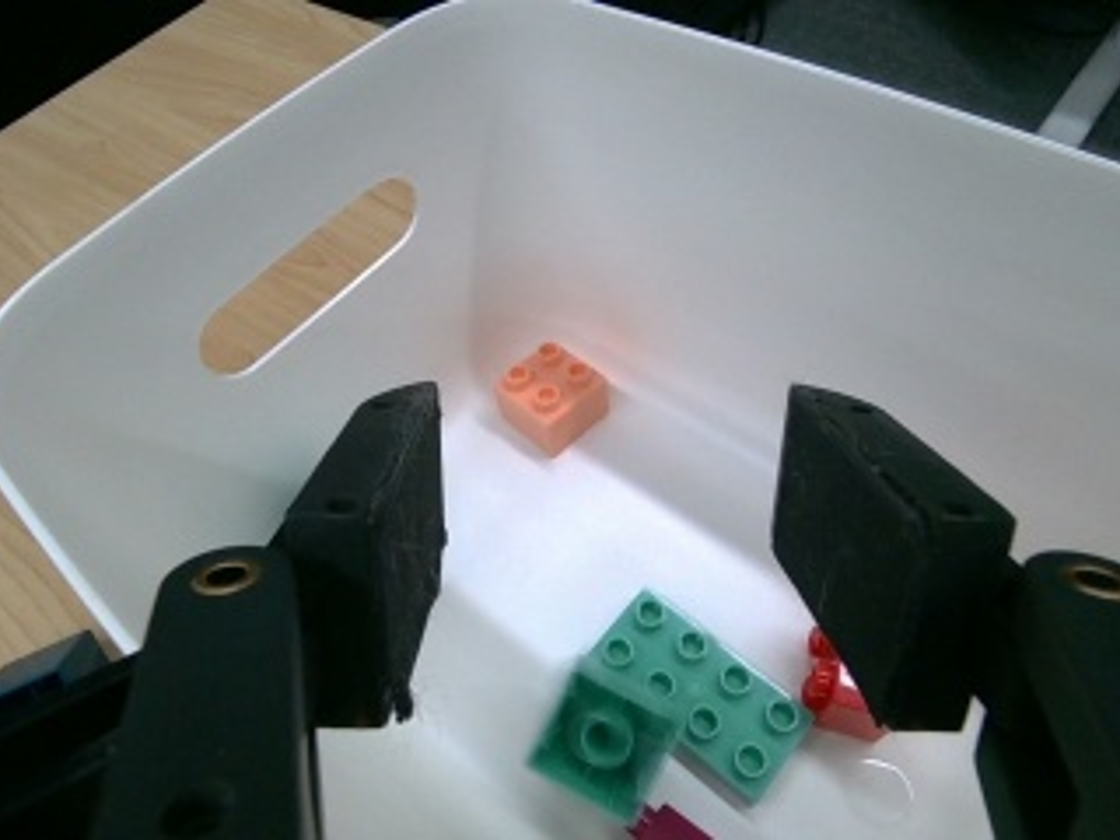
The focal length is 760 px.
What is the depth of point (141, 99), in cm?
47.5
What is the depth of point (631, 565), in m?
0.27
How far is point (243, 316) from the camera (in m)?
0.36
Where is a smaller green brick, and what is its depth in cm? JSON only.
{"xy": [607, 740], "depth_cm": 22.3}
